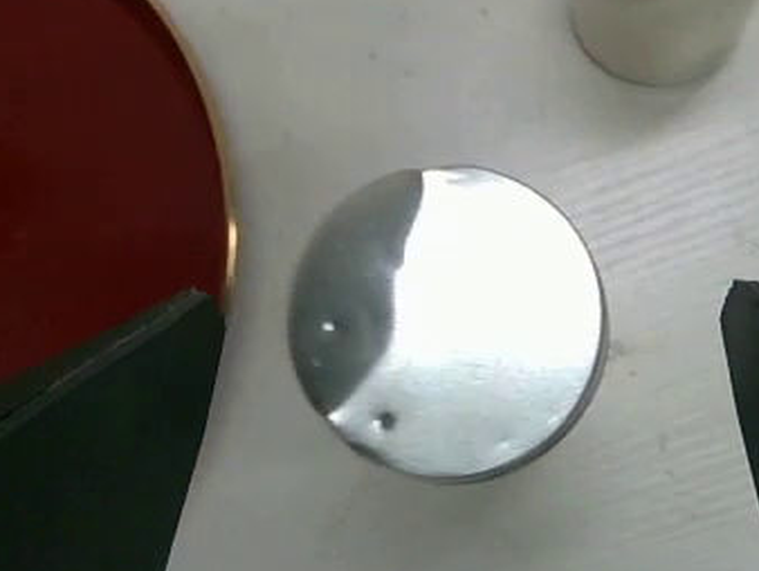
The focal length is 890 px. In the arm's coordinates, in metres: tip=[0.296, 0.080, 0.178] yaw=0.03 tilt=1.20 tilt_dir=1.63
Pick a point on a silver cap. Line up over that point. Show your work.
Silver cap: at (445, 309)
Going straight down, the gripper lands at: (473, 317)
Gap right in the picture ≈ -0.005 m
Gap up in the picture ≈ 0.001 m
Picture right, in the arm's axes = (cos(yaw), sin(yaw)) = (cos(0.03), sin(0.03)) = (1.000, 0.030)
Picture up, in the arm's axes = (-sin(yaw), cos(yaw)) = (-0.030, 1.000)
Move = gap right × picture right + gap up × picture up = -0.005 × (1.000, 0.030) + 0.001 × (-0.030, 1.000) = (-0.005, 0.001) m
Goal = tip + move = (0.296, 0.080) + (-0.005, 0.001) = (0.291, 0.081) m
Distance to move = √((-0.005)² + 0.001²) = 0.005 m
Lined up to begin with (within 0.02 m)? 0.005 < 0.02, so yes
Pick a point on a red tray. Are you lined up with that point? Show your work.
Red tray: at (23, 187)
Going straight down, the gripper lands at: (473, 317)
Gap right in the picture ≈ -0.181 m
Gap up in the picture ≈ 0.077 m
Picture right, in the arm's axes = (cos(yaw), sin(yaw)) = (cos(0.03), sin(0.03)) = (1.000, 0.030)
Picture up, in the arm's axes = (-sin(yaw), cos(yaw)) = (-0.030, 1.000)
Move = gap right × picture right + gap up × picture up = -0.181 × (1.000, 0.030) + 0.077 × (-0.030, 1.000) = (-0.183, 0.072) m
Goal = tip + move = (0.296, 0.080) + (-0.183, 0.072) = (0.113, 0.152) m
Distance to move = √((-0.183)² + 0.072²) = 0.197 m
Lined up (within 0.02 m)? 0.197 ≥ 0.02, so no
